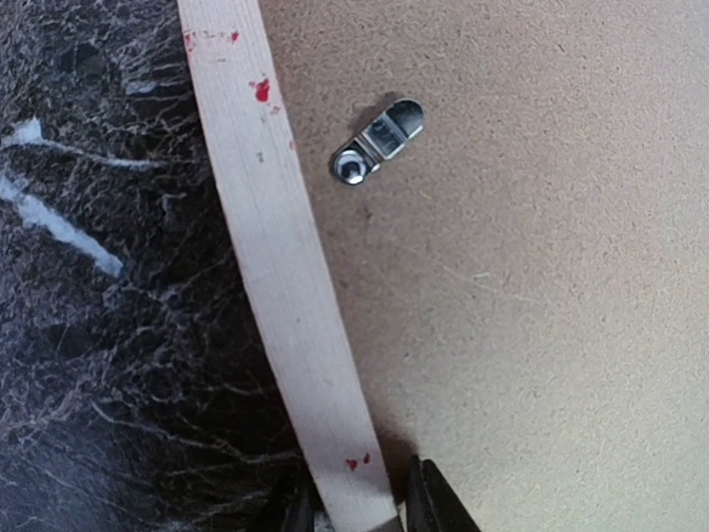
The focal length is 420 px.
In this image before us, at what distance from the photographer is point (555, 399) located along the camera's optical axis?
0.355 feet

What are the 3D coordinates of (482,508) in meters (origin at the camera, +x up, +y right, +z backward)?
(-0.073, 0.039, -0.107)

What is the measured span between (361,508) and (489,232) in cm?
7.6

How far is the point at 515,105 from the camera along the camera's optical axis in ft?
0.32

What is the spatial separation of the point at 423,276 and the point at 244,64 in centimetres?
6.1

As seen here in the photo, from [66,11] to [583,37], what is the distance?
146mm

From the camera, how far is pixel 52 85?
2.91 inches

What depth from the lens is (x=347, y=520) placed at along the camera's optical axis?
0.09m

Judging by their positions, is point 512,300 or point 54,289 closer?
point 54,289

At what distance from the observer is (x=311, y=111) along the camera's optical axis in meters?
0.09

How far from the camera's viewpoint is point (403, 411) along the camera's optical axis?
0.10 m

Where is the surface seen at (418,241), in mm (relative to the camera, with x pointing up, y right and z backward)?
(6, 15, -95)

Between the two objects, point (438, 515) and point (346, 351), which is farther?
point (346, 351)

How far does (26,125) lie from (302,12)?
72 millimetres

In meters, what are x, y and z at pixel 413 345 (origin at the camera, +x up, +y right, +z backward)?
(-0.019, 0.014, -0.097)

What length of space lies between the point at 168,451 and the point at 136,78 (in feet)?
0.29

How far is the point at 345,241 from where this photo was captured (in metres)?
0.09

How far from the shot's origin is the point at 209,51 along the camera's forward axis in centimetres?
7.6

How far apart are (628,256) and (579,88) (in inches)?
2.11

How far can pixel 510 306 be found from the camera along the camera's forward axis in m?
0.10
